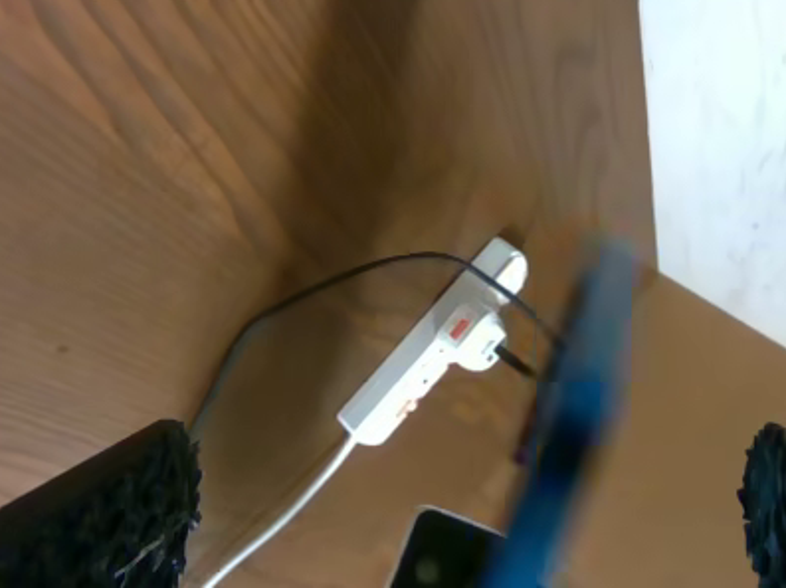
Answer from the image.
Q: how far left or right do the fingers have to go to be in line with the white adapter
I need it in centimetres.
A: For the white adapter: 1.6 centimetres to the left.
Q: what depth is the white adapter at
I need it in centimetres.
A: Roughly 52.0 centimetres.
